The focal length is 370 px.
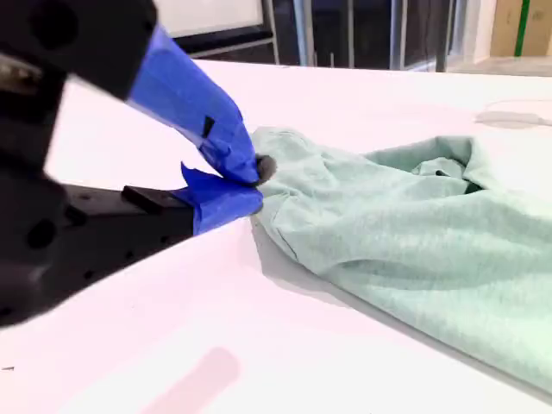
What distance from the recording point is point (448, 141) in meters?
0.325

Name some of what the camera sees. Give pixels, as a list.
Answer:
- cloth [414,234]

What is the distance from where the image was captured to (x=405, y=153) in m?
0.356

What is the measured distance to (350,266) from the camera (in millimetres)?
224
